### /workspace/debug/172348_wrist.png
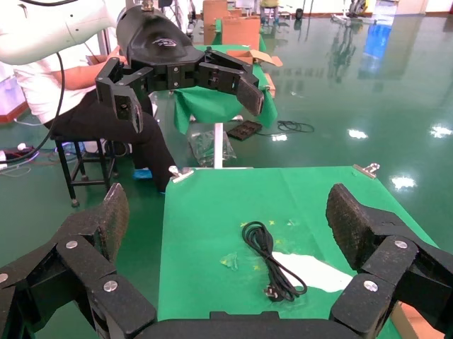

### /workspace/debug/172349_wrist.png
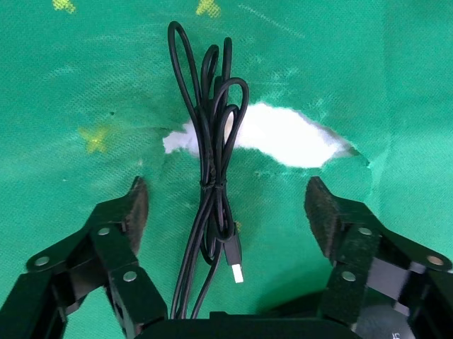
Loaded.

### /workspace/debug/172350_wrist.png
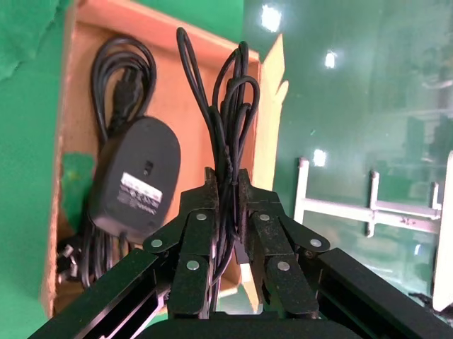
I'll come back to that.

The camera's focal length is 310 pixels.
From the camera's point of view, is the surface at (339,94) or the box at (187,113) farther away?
the surface at (339,94)
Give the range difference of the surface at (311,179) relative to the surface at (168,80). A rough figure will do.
130 centimetres
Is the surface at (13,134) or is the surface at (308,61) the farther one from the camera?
the surface at (308,61)
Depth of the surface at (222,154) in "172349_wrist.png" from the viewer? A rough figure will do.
16 centimetres
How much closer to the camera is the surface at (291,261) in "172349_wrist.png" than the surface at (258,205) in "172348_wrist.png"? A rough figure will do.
58 centimetres
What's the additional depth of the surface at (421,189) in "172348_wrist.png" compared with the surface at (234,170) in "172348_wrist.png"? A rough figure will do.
108 centimetres
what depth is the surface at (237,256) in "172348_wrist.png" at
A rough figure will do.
63 centimetres
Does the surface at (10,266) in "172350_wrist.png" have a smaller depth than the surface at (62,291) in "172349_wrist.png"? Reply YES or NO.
NO
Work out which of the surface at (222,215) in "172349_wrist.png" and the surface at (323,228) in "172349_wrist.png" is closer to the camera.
the surface at (323,228) in "172349_wrist.png"
